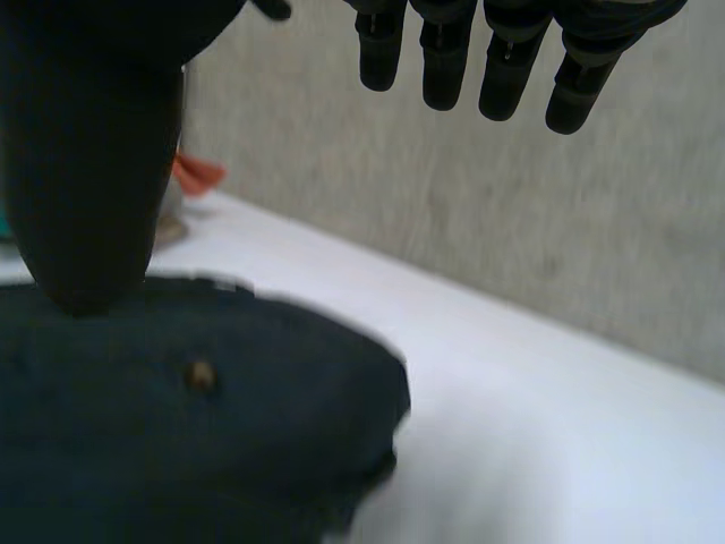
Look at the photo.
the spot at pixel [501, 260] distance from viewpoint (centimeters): 64.5
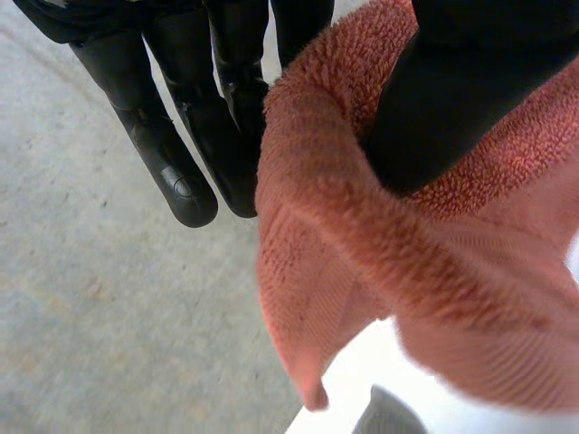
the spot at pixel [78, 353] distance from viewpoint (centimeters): 56.6
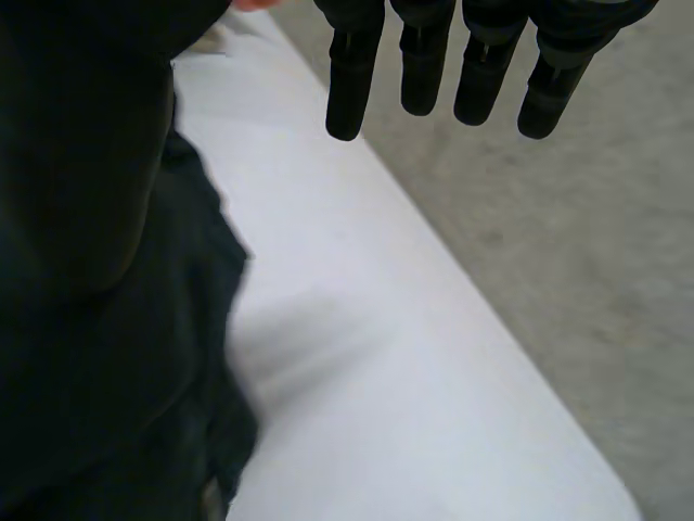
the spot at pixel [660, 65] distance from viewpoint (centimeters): 52.4
